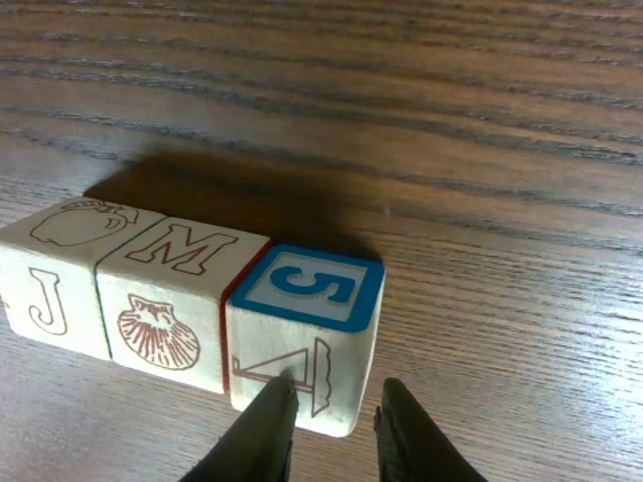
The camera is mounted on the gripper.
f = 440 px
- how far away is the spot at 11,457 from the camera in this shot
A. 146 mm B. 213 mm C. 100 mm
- B
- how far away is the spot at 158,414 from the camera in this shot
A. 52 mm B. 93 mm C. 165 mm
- C
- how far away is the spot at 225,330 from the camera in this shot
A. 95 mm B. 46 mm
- A
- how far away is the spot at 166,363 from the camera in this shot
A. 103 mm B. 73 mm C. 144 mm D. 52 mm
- A
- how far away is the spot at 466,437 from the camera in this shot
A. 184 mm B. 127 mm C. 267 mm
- B
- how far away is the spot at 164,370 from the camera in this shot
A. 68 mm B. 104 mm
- B
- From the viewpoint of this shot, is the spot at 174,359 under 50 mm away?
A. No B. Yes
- A
